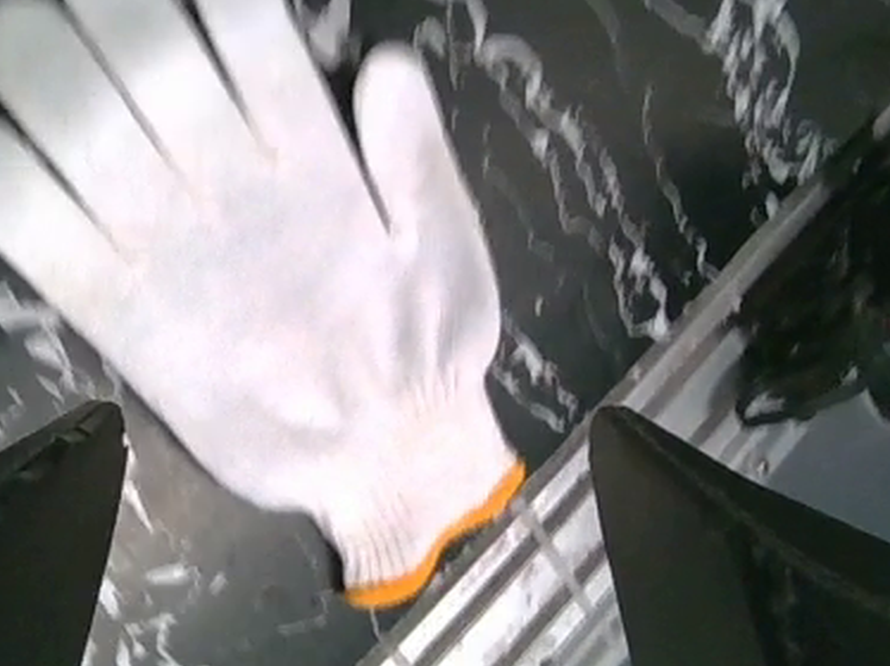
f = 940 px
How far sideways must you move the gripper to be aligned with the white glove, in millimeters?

22 mm to the left

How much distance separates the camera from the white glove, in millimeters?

292 mm

